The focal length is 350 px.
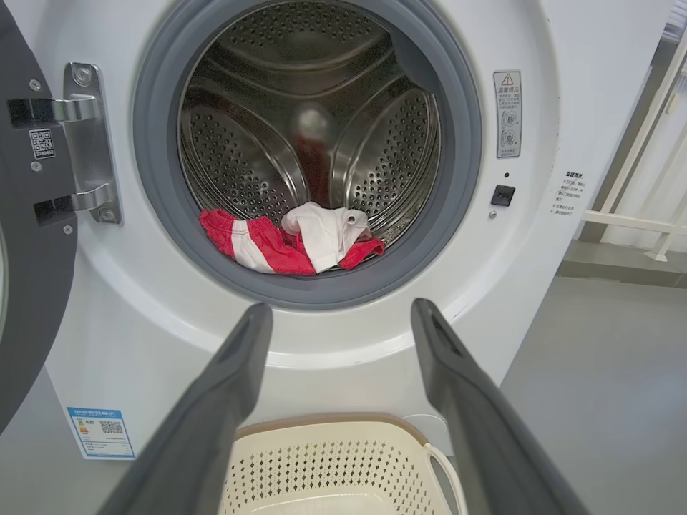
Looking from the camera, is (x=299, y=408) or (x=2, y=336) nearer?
(x=2, y=336)

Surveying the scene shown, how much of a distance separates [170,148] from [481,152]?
0.30m

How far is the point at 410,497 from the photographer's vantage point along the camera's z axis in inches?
17.96

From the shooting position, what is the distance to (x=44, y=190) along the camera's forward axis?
25.1cm

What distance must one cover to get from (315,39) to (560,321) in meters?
0.99

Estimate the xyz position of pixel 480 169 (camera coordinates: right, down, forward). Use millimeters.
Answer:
(140, -89, 349)

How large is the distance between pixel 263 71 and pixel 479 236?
0.41m

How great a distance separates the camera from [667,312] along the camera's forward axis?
44.55 inches

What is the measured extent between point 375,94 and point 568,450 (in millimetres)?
719

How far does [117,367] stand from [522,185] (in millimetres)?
490

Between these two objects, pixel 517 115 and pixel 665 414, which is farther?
pixel 665 414

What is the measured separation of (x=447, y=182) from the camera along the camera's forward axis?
1.169 ft

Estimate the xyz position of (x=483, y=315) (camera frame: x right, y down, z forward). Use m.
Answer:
(0.168, 0.071, 0.414)

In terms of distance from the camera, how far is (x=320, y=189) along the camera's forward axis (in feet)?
2.11

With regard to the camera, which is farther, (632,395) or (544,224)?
(632,395)

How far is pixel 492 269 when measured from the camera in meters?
0.39

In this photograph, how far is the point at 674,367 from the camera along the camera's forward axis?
87.7 centimetres

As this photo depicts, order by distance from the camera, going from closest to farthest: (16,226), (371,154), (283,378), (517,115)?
(16,226)
(517,115)
(283,378)
(371,154)

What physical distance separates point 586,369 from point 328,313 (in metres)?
0.77

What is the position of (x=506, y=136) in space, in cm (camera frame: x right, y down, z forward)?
(15.9, -11.8, 33.1)

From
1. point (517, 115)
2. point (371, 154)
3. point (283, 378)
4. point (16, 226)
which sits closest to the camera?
point (16, 226)

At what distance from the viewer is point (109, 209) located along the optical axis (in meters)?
0.32

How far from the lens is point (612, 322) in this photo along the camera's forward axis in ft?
3.41
